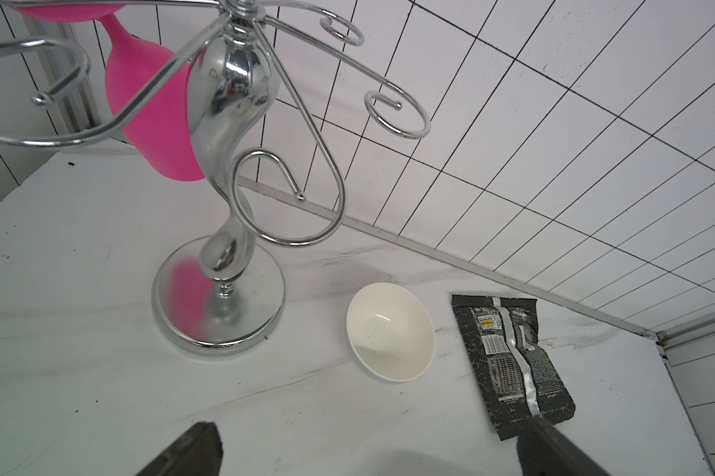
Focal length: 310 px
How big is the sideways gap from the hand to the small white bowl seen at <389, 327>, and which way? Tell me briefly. Maybe 1.6 inches right.
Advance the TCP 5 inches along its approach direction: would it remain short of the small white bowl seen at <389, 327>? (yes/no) Yes
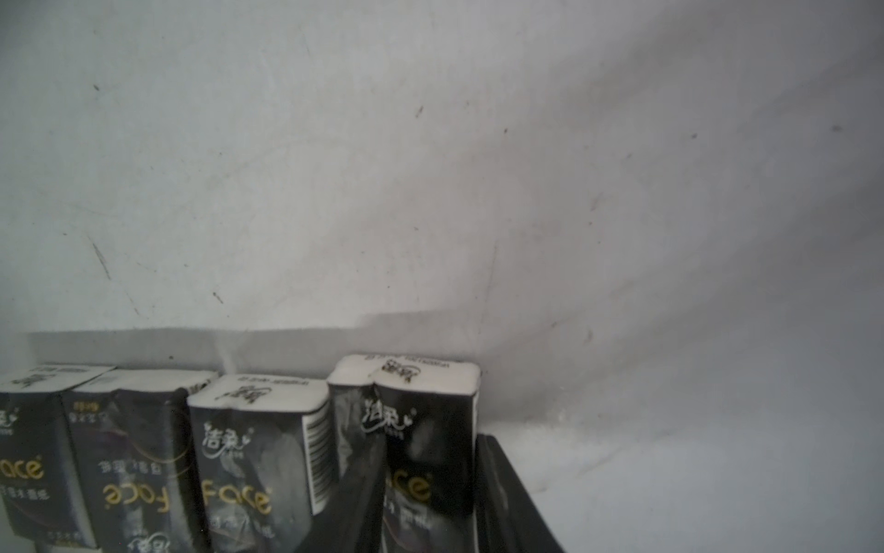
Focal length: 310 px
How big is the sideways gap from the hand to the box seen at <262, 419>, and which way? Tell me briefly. Maybe 2.0 inches left.
